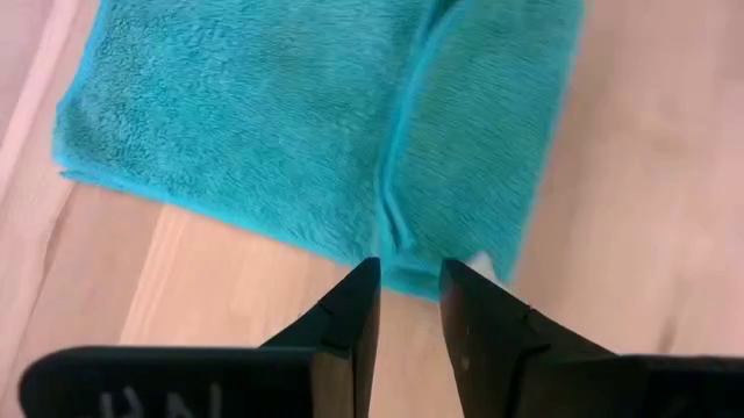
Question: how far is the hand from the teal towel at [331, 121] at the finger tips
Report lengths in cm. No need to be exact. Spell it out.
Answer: ten centimetres

